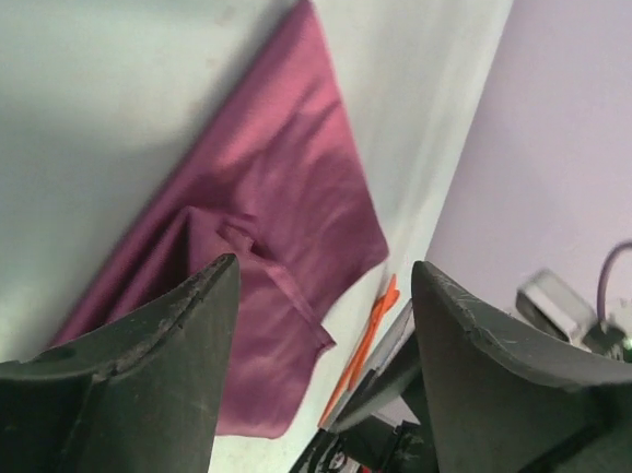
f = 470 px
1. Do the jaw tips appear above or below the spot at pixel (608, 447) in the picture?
above
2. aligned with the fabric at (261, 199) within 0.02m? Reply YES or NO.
NO
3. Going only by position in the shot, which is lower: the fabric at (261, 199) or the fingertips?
the fingertips
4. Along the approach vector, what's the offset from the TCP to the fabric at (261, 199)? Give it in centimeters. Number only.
4.9
